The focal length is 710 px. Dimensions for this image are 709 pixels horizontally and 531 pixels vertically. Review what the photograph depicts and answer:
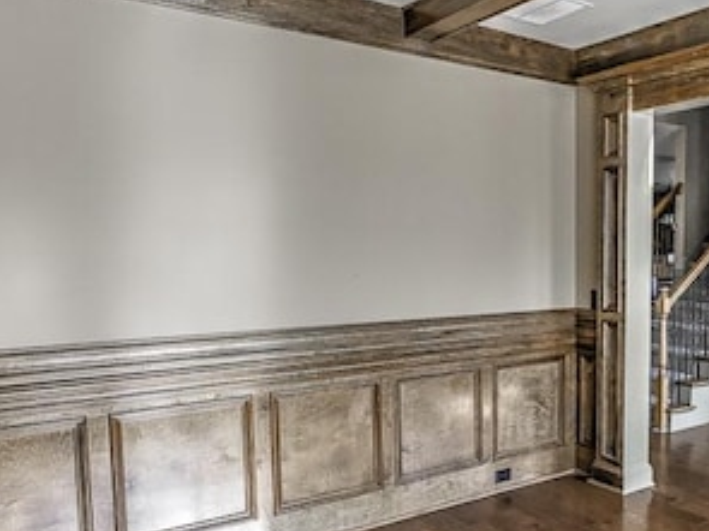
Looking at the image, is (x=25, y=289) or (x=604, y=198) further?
(x=604, y=198)

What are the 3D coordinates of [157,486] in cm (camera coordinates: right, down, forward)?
(-83, 98, 333)

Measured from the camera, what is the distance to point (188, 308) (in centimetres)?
337

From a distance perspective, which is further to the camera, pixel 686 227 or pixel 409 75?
pixel 686 227

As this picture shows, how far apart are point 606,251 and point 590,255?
0.66 feet

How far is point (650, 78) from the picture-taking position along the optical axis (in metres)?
3.85

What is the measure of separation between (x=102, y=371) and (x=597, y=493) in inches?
107

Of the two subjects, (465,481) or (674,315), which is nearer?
(465,481)

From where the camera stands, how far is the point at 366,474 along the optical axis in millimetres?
3759

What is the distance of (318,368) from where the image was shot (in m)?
3.65

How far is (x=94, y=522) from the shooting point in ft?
10.5

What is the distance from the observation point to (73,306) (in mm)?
3168

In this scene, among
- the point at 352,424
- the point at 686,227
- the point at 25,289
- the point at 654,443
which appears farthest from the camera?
the point at 686,227

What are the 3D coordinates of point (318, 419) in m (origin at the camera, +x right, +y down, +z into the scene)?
(-0.16, 0.78, 3.66)

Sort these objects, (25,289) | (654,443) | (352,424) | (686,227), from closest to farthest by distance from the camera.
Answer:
(25,289)
(352,424)
(654,443)
(686,227)

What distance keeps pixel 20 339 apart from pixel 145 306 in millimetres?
455

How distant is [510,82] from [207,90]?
5.74ft

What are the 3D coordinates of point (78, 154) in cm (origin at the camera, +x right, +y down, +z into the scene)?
(-105, -43, 318)

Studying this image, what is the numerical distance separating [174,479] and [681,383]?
13.2 ft

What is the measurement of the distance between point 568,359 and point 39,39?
10.4 feet

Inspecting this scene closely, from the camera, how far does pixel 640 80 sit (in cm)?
390

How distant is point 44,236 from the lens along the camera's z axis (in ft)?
10.3

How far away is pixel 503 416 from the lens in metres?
4.17
